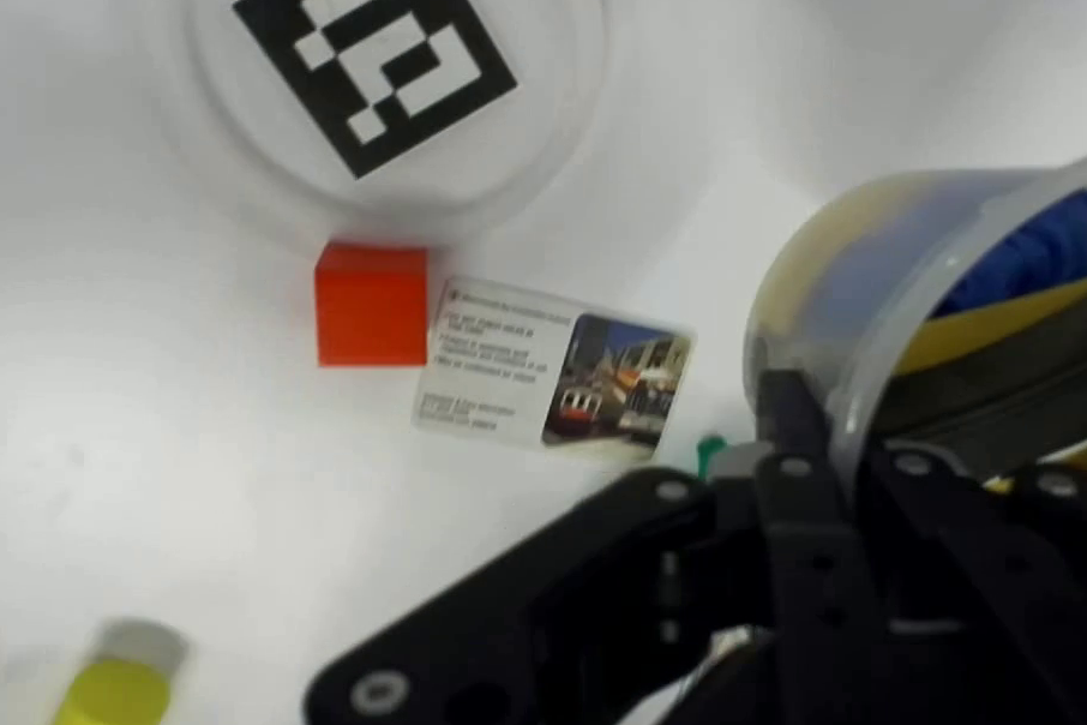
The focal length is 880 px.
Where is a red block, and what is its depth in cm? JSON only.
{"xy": [374, 306], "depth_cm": 24.3}
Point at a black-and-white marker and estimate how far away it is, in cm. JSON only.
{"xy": [377, 39], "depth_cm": 24.6}
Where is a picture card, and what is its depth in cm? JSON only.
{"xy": [556, 367], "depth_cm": 29.3}
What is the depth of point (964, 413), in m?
0.16
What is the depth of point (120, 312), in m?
0.26
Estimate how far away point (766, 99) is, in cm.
27.7
